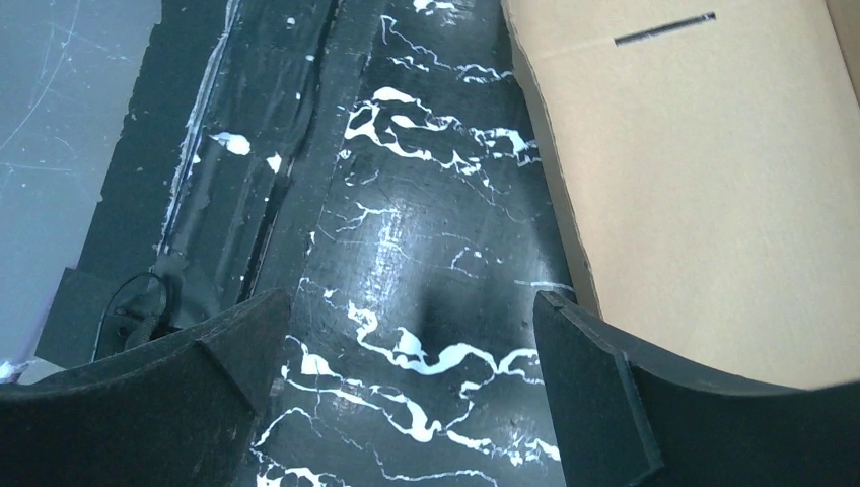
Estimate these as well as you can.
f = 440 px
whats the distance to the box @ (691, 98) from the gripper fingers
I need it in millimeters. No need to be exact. It's 223 mm.
